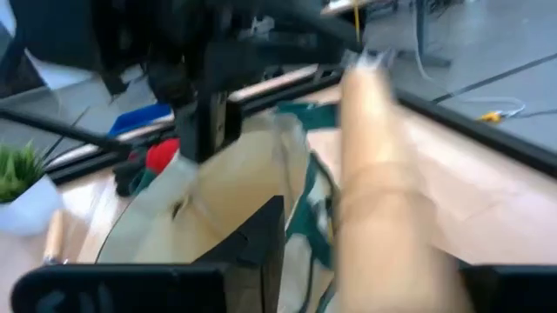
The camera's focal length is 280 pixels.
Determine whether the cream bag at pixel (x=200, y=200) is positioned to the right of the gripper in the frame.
No.
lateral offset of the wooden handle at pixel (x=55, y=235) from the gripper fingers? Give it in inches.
About 12.7 in to the left, I think.
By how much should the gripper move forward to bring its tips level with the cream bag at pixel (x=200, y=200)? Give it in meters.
0.074 m along the approach axis.
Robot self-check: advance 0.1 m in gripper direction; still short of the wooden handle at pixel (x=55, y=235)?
Yes.
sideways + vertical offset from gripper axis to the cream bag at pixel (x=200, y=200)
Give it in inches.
You'd move 2.6 in to the left and 1.5 in down.
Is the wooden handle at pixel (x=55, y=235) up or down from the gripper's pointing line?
Move the gripper down.
